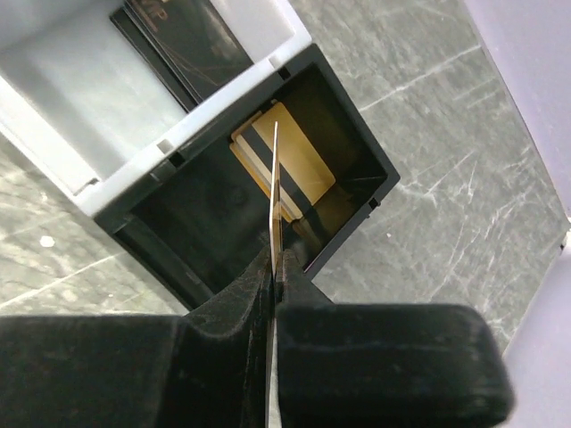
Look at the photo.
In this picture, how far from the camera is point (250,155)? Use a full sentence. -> The distance from the camera to point (250,155) is 29.3 centimetres.
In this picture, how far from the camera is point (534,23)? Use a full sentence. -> The distance from the camera to point (534,23) is 40.1 centimetres.
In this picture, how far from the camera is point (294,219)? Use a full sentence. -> The distance from the camera to point (294,219) is 31.0 centimetres.
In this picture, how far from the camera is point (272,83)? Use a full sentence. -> The distance from the camera to point (272,83) is 22.4 centimetres.
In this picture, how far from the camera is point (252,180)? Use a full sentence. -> The distance from the camera to point (252,180) is 30.1 centimetres.
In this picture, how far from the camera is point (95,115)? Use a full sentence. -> The distance from the camera to point (95,115) is 24.3 centimetres.
